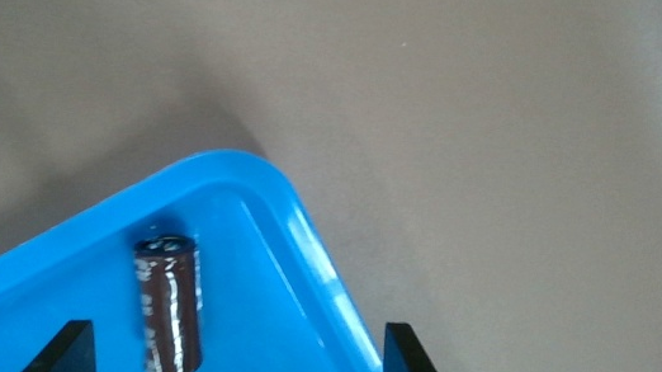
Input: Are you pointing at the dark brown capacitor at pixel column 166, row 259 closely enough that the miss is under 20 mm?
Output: No.
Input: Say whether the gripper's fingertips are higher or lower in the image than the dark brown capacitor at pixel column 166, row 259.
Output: Lower.
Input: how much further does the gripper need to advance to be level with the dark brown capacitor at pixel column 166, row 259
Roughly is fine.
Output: About 5 cm.
